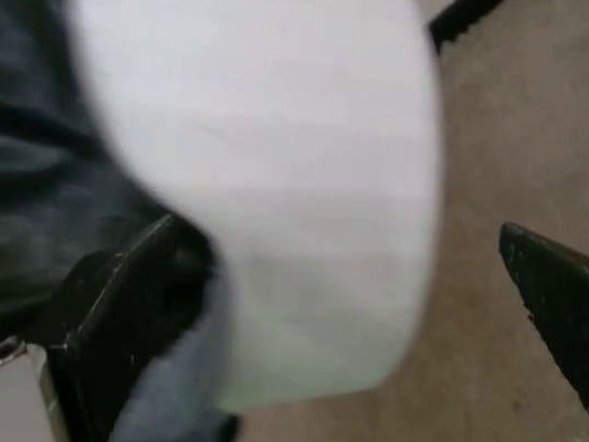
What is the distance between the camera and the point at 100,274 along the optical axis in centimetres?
8.8

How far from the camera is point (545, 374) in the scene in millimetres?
383

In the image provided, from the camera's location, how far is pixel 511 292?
43.2cm

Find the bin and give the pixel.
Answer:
(311, 171)

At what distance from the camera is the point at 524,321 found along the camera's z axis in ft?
1.355

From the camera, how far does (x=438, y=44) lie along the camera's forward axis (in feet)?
1.964

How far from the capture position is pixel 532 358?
39.5cm
